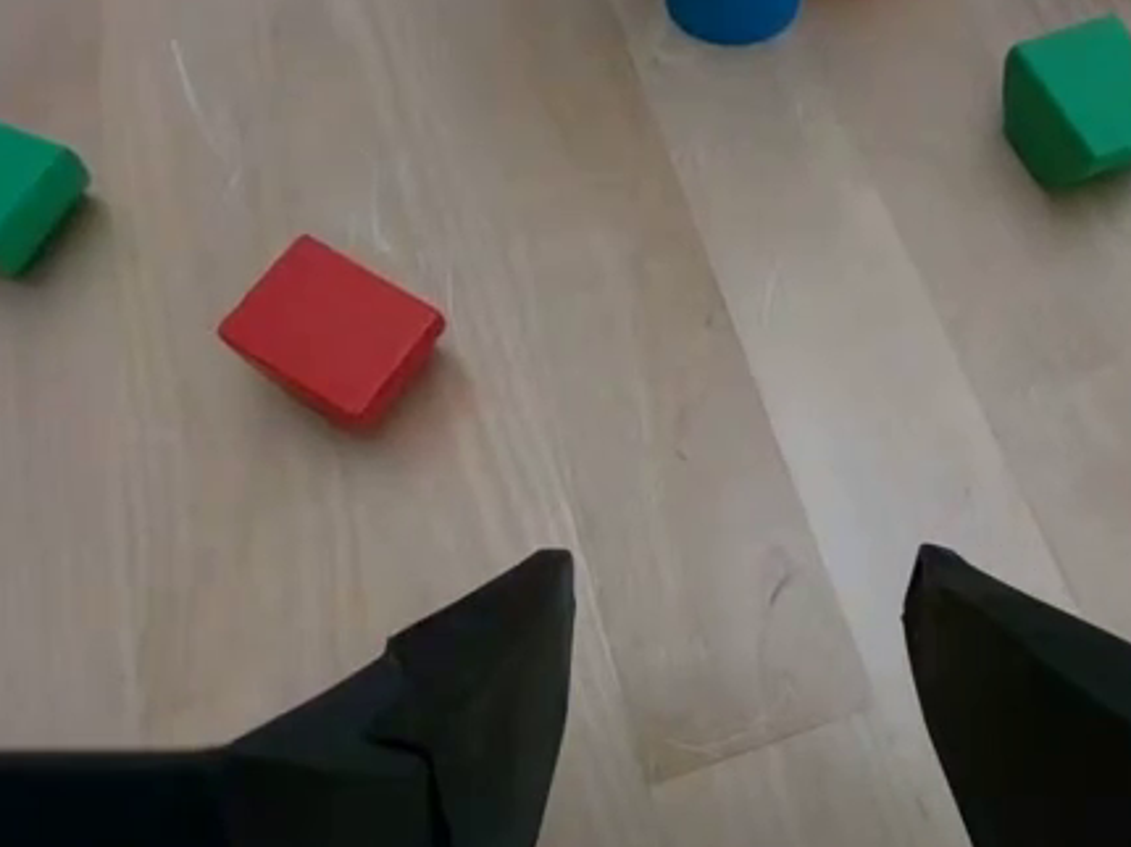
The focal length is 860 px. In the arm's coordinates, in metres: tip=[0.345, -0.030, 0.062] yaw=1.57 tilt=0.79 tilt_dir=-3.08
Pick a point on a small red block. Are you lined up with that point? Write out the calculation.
Small red block: at (335, 332)
Where the gripper would land if it went straight down: (745, 668)
Gap right in the picture: about -0.083 m
Gap up in the picture: about 0.065 m
Picture right, in the arm's axes = (cos(yaw), sin(yaw)) = (cos(1.57), sin(1.57)) = (0.001, 1.000)
Picture up, in the arm's axes = (-sin(yaw), cos(yaw)) = (-1.000, 0.001)
Move = gap right * picture right + gap up * picture up = -0.083 * (0.001, 1.000) + 0.065 * (-1.000, 0.001) = (-0.065, -0.083) m
Goal = tip + move = (0.345, -0.030) + (-0.065, -0.083) = (0.280, -0.113) m
Distance to move = sqrt((-0.065)^2 + (-0.083)^2) = 0.105 m
Lined up (within 0.02 m)? 0.105 >= 0.02, so no
